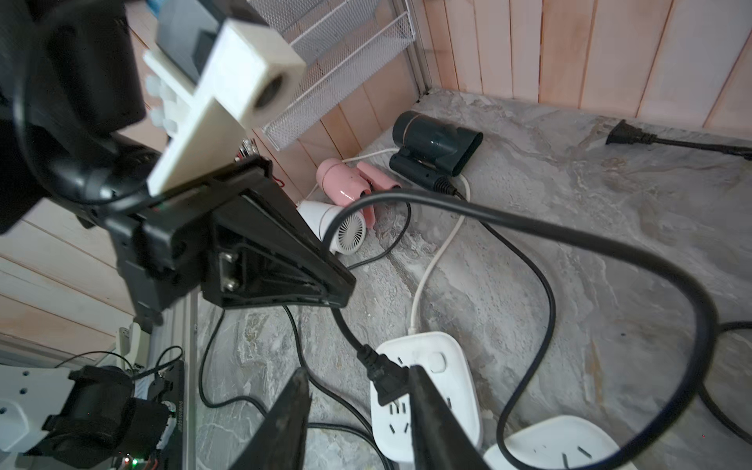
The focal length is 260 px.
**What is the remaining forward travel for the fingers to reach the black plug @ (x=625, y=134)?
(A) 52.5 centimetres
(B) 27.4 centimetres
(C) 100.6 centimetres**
(B)

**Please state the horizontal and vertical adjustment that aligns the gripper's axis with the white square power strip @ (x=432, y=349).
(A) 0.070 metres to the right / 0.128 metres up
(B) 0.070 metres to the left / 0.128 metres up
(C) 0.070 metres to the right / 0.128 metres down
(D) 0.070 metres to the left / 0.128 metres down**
(C)

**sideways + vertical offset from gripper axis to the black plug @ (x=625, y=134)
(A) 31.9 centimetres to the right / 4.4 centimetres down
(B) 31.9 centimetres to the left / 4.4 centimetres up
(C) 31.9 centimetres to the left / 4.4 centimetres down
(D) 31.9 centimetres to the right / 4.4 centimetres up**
(D)

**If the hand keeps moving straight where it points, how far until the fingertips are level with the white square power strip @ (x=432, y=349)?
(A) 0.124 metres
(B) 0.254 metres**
(A)

